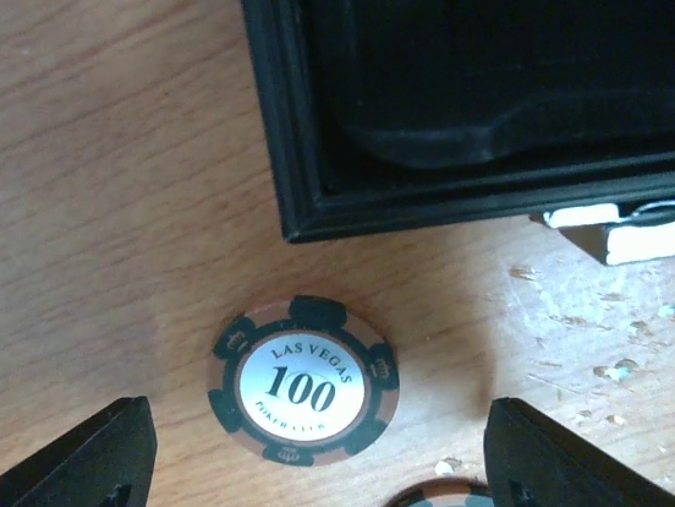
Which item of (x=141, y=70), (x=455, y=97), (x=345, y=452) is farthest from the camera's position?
(x=345, y=452)

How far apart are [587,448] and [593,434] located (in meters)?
0.040

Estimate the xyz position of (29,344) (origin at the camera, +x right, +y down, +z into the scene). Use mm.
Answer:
(-66, 19, 99)

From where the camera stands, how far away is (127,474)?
0.074 m

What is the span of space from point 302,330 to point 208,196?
32 mm

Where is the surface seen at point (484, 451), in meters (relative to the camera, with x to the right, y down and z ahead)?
(0.028, 0.037, 0.091)

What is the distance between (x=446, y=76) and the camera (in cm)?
7.5

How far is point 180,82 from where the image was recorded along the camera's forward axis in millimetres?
82

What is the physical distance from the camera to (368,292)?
9.4 cm

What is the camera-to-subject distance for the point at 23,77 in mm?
81

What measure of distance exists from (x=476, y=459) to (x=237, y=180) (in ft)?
0.260

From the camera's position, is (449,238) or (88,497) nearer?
(88,497)

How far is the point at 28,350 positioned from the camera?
9.9 centimetres

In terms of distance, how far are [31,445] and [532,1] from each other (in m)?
0.134

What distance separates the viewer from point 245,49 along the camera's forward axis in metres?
0.080

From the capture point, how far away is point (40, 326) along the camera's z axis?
0.097 m

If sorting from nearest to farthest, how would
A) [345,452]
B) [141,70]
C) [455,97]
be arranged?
[455,97], [141,70], [345,452]

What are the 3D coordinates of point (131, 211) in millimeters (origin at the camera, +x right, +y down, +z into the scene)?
(-39, -8, 89)

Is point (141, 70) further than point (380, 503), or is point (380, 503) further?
point (380, 503)

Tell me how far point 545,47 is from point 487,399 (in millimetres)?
68

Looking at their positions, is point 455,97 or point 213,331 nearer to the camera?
point 455,97

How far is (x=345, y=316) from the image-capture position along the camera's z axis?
94mm

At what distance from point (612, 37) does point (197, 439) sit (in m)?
0.109
